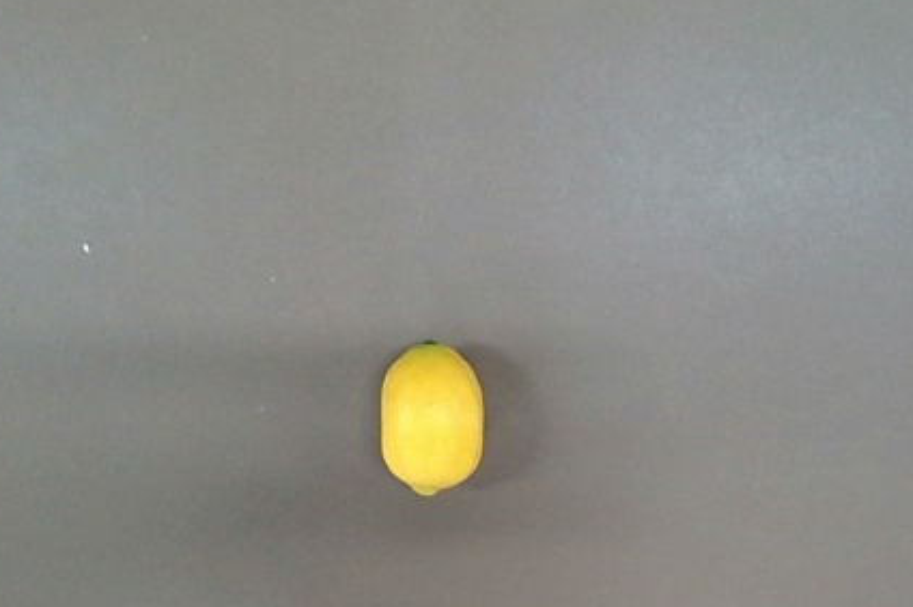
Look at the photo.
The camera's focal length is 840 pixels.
How wide does the lemon at pixel (431, 390) measure?
That'd be about 57 millimeters.
How long is the lemon at pixel (431, 390), measured along its longest visible side?
About 88 millimeters, I think.
